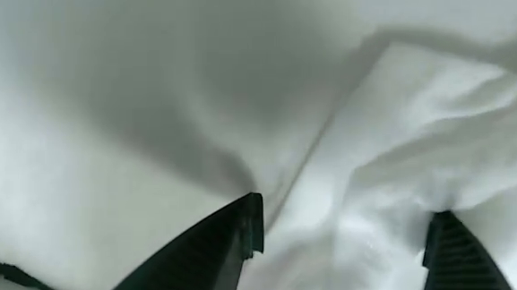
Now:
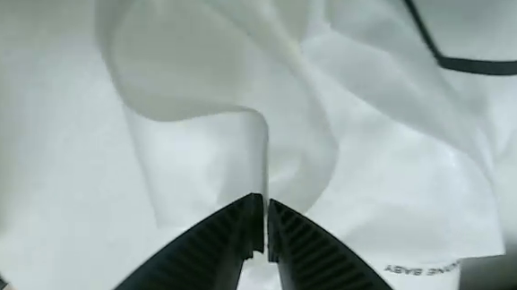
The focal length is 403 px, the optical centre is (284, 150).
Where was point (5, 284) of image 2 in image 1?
out of view
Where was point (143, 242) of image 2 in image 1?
out of view
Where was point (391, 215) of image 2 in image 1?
out of view
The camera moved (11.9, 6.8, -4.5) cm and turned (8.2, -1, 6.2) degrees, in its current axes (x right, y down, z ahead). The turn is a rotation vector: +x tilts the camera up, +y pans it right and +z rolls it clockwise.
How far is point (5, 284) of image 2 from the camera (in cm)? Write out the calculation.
Match in image 1: out of view, so can't triangulate
Estimated depth ≈ 21.3 cm
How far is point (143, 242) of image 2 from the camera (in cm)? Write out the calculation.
Match in image 1: out of view, so can't triangulate
Estimated depth ≈ 19.0 cm
